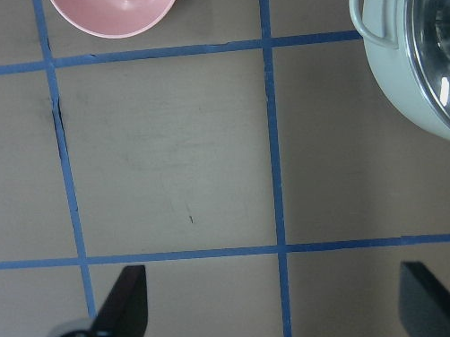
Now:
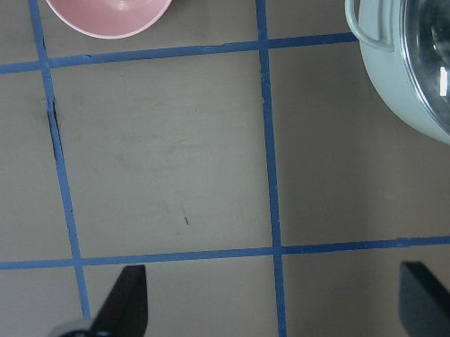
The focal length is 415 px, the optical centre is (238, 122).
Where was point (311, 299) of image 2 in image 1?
[316, 298]
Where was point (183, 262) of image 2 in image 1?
[188, 260]
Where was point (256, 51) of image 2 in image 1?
[260, 50]
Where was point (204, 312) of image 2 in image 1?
[209, 310]
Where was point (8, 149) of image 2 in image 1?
[13, 148]
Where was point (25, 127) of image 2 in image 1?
[30, 127]
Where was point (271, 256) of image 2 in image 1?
[275, 255]
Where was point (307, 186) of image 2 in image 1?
[312, 185]
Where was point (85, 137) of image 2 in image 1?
[90, 136]
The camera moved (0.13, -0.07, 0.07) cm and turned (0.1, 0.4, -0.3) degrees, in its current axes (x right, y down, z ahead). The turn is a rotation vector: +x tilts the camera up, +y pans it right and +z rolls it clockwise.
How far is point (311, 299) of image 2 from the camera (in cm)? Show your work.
Same point in image 1: (316, 298)
Lens distortion: small
Without the rotation = (316, 298) rotated by (-0.1, -0.4, 0.3) degrees = (312, 299)
Shift in x = 312 - 311 = 1 px, too small to triangulate
Estimated depth ≈ 49.2 cm
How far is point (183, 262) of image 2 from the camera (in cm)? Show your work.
Same point in image 1: (188, 260)
Lens distortion: small
Without the rotation = (188, 260) rotated by (-0.1, -0.4, 0.3) degrees = (184, 261)
Shift in x = 184 - 183 = 1 px, too small to triangulate
Estimated depth ≈ 49.0 cm
